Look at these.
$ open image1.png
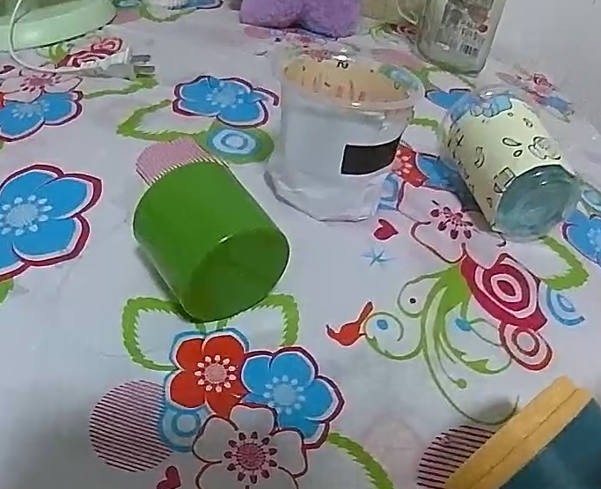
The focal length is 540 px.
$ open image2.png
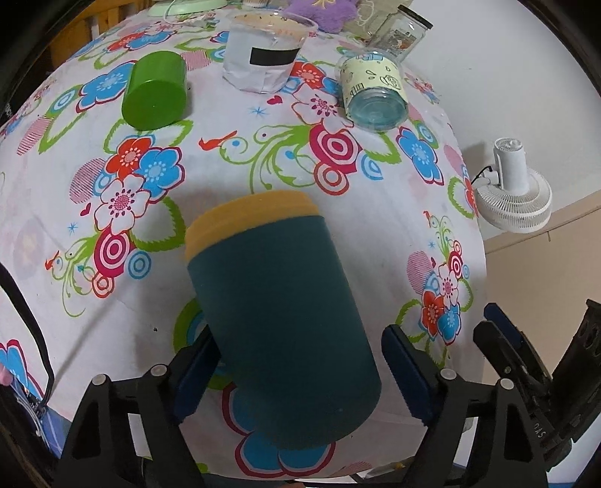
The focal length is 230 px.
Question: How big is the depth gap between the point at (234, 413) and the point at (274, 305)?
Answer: Looks like 3 centimeters.

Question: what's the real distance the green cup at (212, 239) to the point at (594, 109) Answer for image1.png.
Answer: Best guess: 75 centimeters.

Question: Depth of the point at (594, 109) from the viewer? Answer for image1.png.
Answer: Depth: 73 centimeters.

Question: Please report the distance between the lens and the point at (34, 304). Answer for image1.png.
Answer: Somewhere near 22 centimeters.

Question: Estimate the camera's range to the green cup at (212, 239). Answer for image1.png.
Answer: Its depth is about 20 centimeters.

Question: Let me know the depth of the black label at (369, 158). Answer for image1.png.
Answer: Depth: 27 centimeters.

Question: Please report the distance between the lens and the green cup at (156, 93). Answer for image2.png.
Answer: Its depth is about 10 centimeters.

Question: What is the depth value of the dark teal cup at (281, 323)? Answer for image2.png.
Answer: Close to 7 centimeters.

